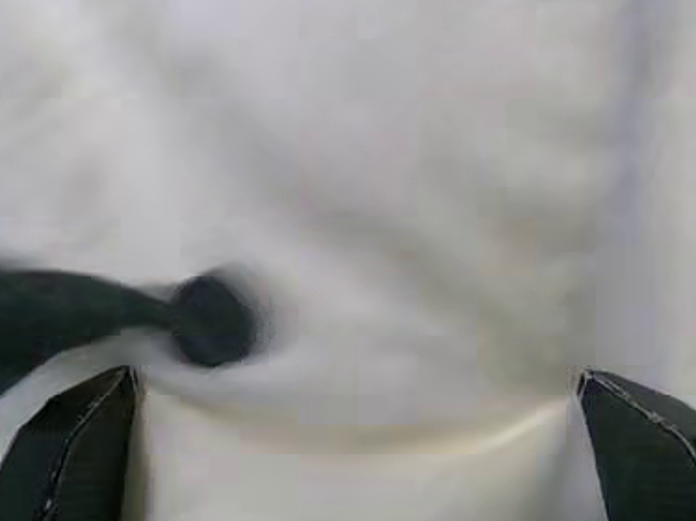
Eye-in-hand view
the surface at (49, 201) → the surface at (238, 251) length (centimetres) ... 3
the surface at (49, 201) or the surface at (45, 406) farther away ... surface at (49, 201)
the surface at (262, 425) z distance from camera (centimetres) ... 11
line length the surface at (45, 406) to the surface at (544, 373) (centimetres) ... 7
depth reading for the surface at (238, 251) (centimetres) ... 11
